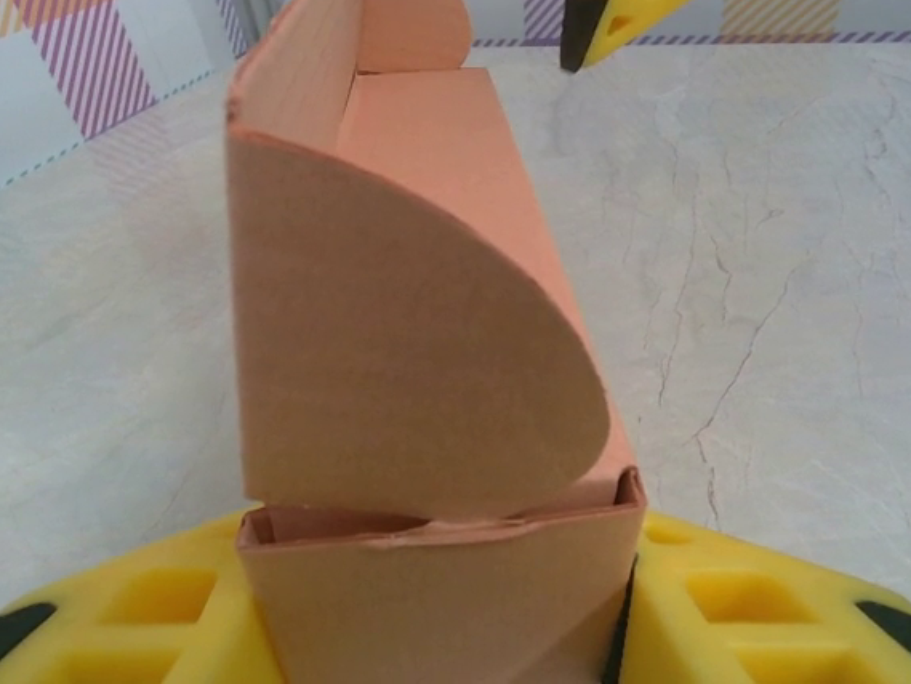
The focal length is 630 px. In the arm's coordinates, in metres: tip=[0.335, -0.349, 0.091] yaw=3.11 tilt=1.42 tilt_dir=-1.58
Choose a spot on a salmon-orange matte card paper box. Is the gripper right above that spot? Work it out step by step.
Salmon-orange matte card paper box: at (442, 474)
Going straight down, the gripper lands: below the picture
Gap right in the picture ≈ 0.003 m
Gap up in the picture ≈ -0.015 m (as if seen from straight overhead; perspective puts the point's pixel above the landing spot)
Picture right, in the arm's axes = (cos(yaw), sin(yaw)) = (cos(3.11), sin(3.11)) = (-1.000, 0.032)
Picture up, in the arm's axes = (-sin(yaw), cos(yaw)) = (-0.032, -1.000)
Move = gap right * picture right + gap up * picture up = 0.003 * (-1.000, 0.032) + (-0.015) * (-0.032, -1.000) = (-0.003, 0.015) m
Goal = tip + move = (0.335, -0.349) + (-0.003, 0.015) = (0.332, -0.334) m
Length of the move = sqrt((-0.003)^2 + 0.015^2) = 0.015 m
Lined up (within 0.02 m)? 0.015 < 0.02, so yes
